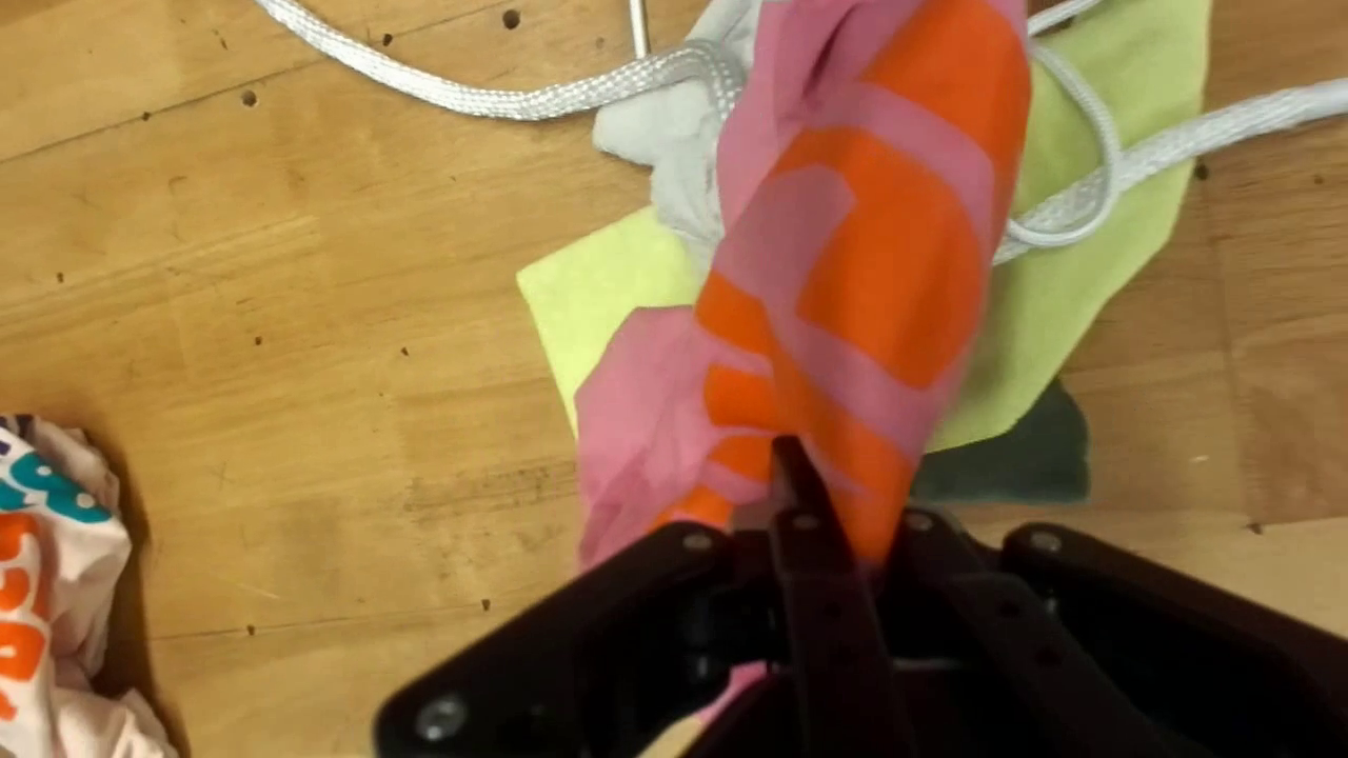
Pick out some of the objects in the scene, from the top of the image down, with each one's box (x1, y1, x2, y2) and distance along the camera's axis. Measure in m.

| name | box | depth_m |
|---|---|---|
| yellow cloth | [518, 0, 1211, 451] | 0.299 |
| white rope | [256, 0, 1348, 264] | 0.303 |
| light gray cloth | [593, 0, 762, 275] | 0.340 |
| dark green cloth | [911, 379, 1090, 503] | 0.338 |

